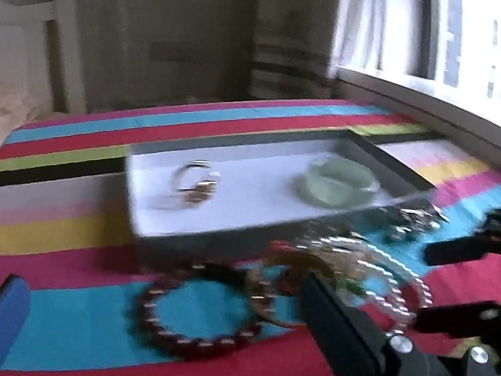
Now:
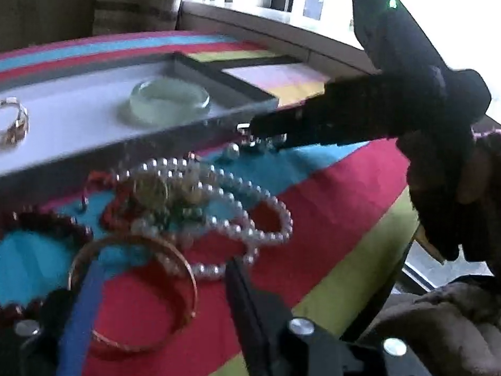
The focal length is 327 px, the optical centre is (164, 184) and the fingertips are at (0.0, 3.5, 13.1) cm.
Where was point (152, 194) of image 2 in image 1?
[325, 268]
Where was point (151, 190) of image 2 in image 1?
[322, 262]
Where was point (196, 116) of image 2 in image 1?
[367, 200]
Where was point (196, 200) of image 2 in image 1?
[356, 275]
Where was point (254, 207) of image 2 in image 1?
[403, 286]
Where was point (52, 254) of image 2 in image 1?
[229, 304]
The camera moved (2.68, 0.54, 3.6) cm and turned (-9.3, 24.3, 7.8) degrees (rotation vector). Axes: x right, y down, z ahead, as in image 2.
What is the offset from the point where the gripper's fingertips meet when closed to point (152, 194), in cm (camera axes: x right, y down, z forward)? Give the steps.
In image 1: (325, 268)
Lens distortion: too large to triangulate
Depth: about 19.3 cm
Right of the camera = (x - centre x) * depth / focal length = (152 - 164) * 19.3 / 327 = -0.7 cm
Down from the camera = (y - centre y) * depth / focal length = (194 - 184) * 19.3 / 327 = 0.6 cm
From the fingertips = (right, down, depth) - fingertips = (-0.7, 0.6, 19.3) - (0.0, 3.5, 13.1) = (-0.7, -2.9, 6.2) cm
Between the fingers? no
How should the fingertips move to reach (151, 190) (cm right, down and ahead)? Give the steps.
In image 1: (322, 262)
Lens distortion: too large to triangulate
Depth: about 19.5 cm
Right of the camera = (x - centre x) * depth / focal length = (151 - 164) * 19.5 / 327 = -0.8 cm
Down from the camera = (y - centre y) * depth / focal length = (190 - 184) * 19.5 / 327 = 0.4 cm
From the fingertips = (right, down, depth) - fingertips = (-0.8, 0.4, 19.5) - (0.0, 3.5, 13.1) = (-0.8, -3.1, 6.4) cm
Between the fingers? no
